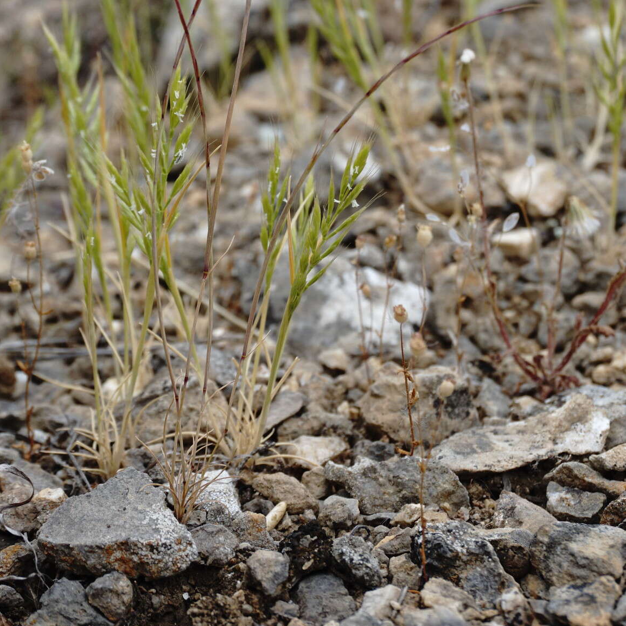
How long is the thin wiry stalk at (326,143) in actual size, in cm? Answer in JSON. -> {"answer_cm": 12.8}
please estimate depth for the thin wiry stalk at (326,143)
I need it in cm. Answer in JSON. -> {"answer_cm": 25.4}
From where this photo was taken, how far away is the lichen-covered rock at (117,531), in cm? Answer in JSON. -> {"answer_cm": 28.7}
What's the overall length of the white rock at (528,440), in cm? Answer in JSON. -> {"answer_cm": 5.4}
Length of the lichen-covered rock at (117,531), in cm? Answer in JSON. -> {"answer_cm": 4.1}
